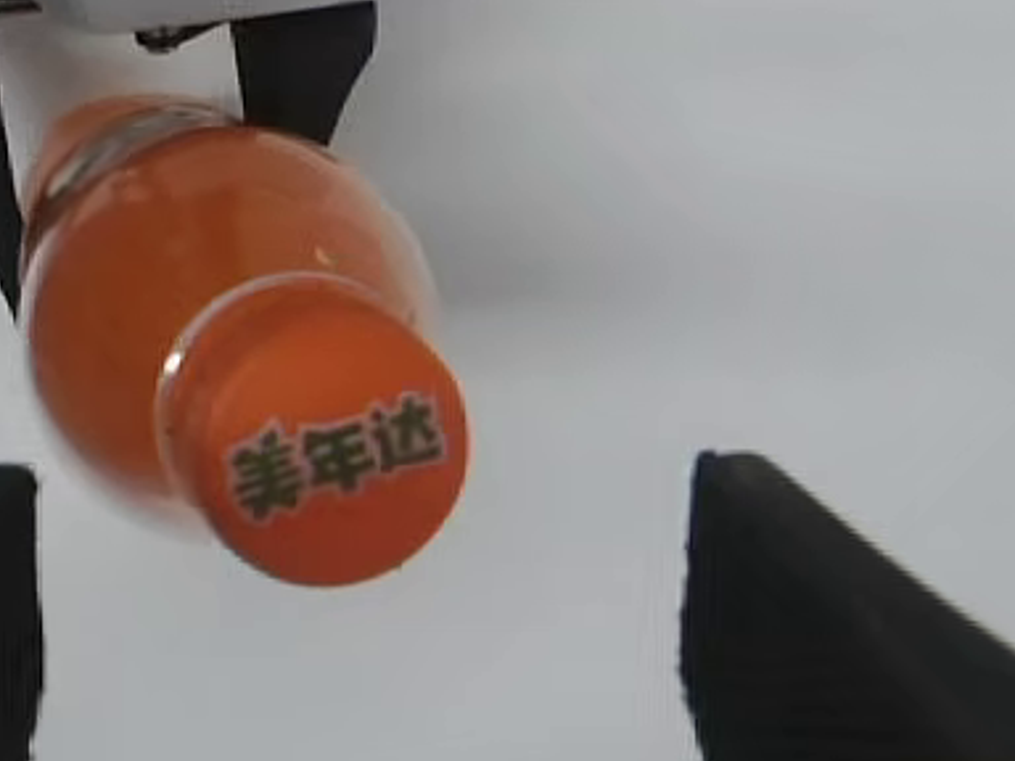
- How far back from the lens is the cap seen at column 329, row 432? I need it in centimeters. A rough figure will do.
- 13 cm
- Ignore everything else; how wide is the cap seen at column 329, row 432? I need it in centimeters. A rough figure will do.
- 3 cm
